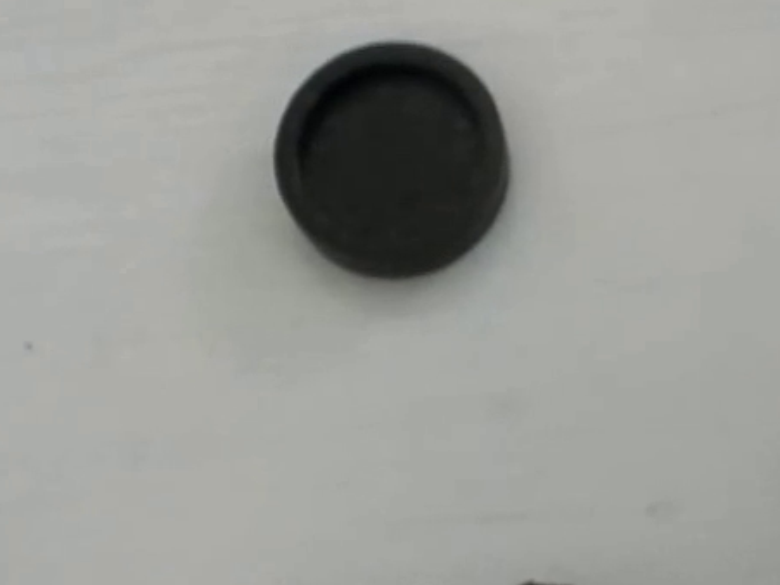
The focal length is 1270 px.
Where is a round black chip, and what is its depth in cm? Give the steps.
Pixel: (390, 130)
Endpoints: (362, 47), (419, 274)
Apparent span = √((419 − 362)² + (274 − 47)²) = 234 px
Real span ≈ 3.3 cm
Depth = focal length × real span / apparent span = 1270 × 3.3 / 234 = 17.9 cm
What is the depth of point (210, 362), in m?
0.17
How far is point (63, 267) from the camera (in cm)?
18.0
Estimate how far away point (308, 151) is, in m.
0.17
